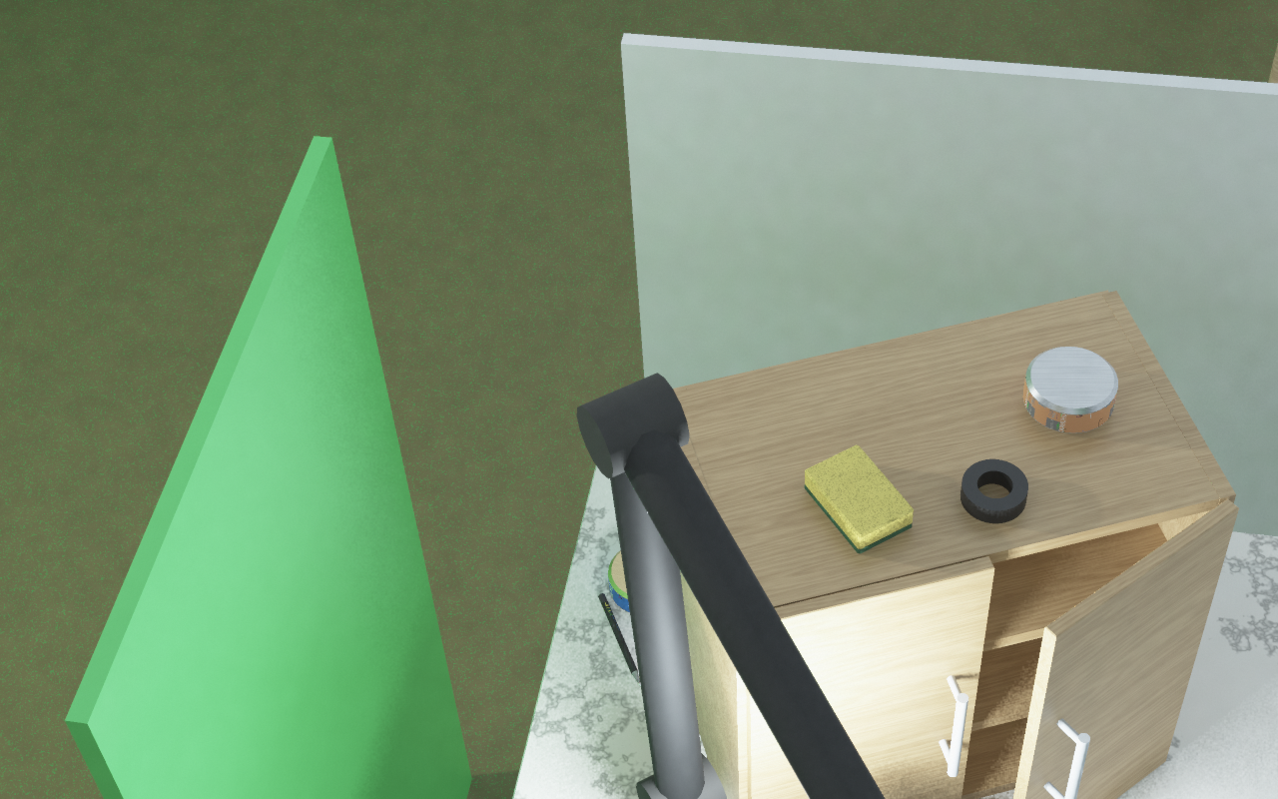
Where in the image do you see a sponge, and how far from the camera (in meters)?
(858, 498), 1.785 meters

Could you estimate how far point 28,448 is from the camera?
142.27 inches

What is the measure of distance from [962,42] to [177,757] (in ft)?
9.328

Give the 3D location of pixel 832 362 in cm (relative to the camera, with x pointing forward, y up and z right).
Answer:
(193.0, 3.6, 18.7)

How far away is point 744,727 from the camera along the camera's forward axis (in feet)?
6.174

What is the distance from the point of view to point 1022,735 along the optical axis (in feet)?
7.017

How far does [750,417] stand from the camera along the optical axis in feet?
6.197

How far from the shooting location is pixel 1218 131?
7.544 feet

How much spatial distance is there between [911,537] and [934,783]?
36.3cm

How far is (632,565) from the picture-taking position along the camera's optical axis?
167.6cm

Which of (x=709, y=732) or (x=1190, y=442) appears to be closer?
(x=1190, y=442)

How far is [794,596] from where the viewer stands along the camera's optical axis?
175.2cm

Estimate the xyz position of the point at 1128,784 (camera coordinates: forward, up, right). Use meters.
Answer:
(2.093, -0.404, 0.514)

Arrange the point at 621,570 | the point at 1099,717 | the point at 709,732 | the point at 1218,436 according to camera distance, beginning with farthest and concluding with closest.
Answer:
1. the point at 1218,436
2. the point at 621,570
3. the point at 709,732
4. the point at 1099,717

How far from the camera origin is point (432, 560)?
133.99 inches

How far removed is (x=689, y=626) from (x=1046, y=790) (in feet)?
1.290

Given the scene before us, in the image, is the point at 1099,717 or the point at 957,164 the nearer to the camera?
the point at 1099,717

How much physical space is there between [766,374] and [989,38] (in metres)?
2.510
